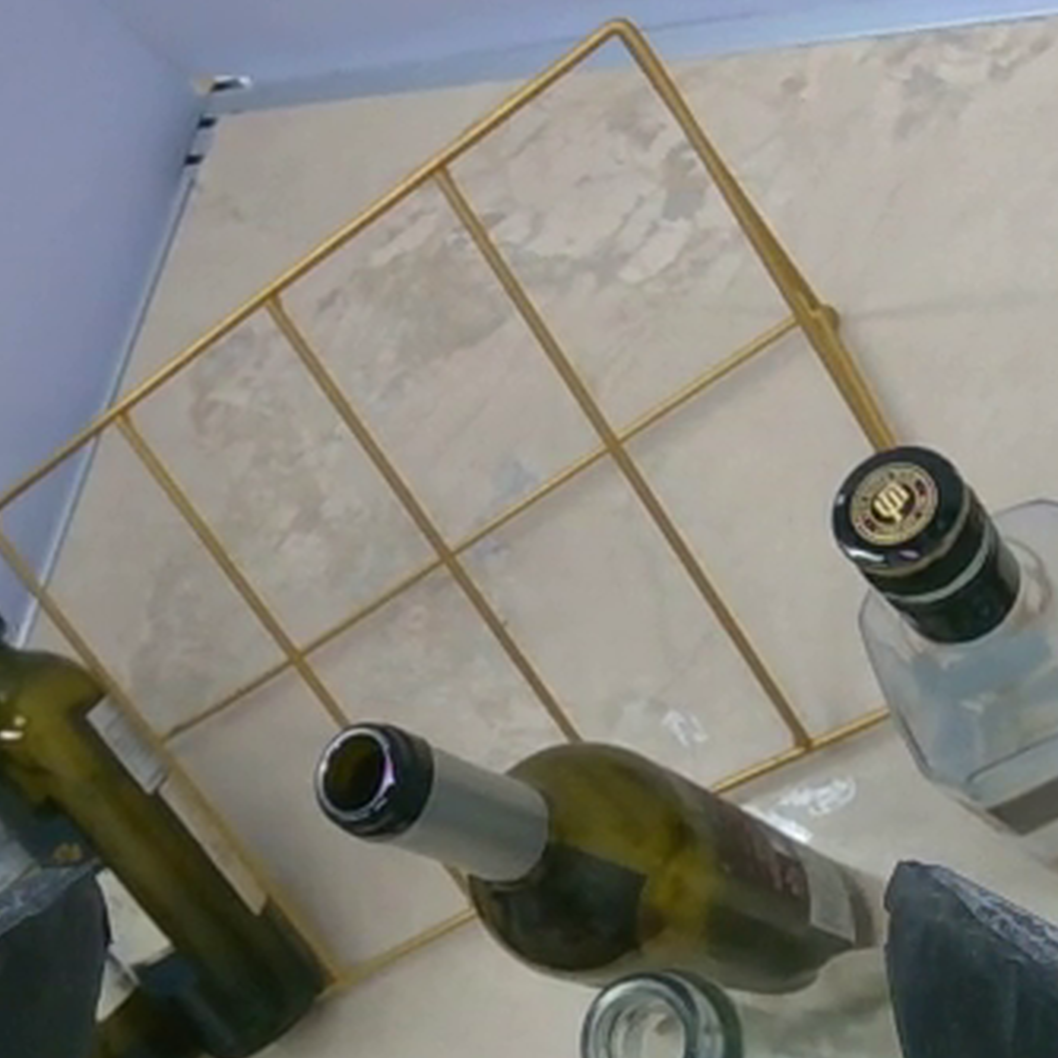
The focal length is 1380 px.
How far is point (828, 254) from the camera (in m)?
0.652
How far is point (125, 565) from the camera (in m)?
0.879
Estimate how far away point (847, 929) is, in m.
0.517
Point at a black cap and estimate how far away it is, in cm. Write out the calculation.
Position in the image: (913, 530)
Edges: (879, 588), (976, 501)
Size in pixels = sqrt((976 - 879)^2 + (588 - 501)^2) = 130 px
Real size: about 2.6 cm
Depth = focal length * real size / size in pixels = 1380 * 2.6 / 130 = 27.6 cm
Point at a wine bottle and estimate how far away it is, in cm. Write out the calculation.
Position in the image: (625, 872)
Edges: (538, 970), (645, 757)
Size in pixels = sqrt((645 - 538)^2 + (970 - 757)^2) = 238 px
Real size: about 7.2 cm
Depth = focal length * real size / size in pixels = 1380 * 7.2 / 238 = 41.7 cm
